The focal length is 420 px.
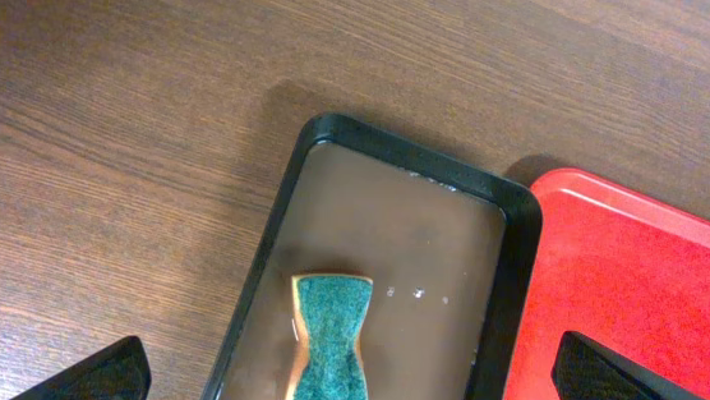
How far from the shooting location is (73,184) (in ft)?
0.921

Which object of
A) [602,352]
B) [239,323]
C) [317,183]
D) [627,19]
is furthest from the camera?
[627,19]

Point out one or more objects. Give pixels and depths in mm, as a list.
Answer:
- black tray (488, 194): 331 mm
- sponge (330, 344): 265 mm

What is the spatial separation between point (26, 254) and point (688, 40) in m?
0.617

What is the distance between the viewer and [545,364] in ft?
1.054

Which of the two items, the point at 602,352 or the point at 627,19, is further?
the point at 627,19

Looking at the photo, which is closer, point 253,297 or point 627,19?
point 253,297

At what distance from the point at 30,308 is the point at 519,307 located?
1.065ft

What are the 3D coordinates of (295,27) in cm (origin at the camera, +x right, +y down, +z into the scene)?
(-4.8, -14.0, 34.1)

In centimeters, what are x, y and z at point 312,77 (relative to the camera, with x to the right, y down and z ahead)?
(-3.4, -9.8, 33.4)

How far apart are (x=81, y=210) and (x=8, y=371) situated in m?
0.107

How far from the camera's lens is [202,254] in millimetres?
288

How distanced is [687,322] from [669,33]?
0.288 metres

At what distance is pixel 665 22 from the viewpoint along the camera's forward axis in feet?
1.405

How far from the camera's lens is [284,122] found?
1.053ft

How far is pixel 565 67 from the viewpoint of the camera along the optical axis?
38.9 cm

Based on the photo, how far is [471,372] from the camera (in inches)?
12.07

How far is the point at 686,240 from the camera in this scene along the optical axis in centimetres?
37.3
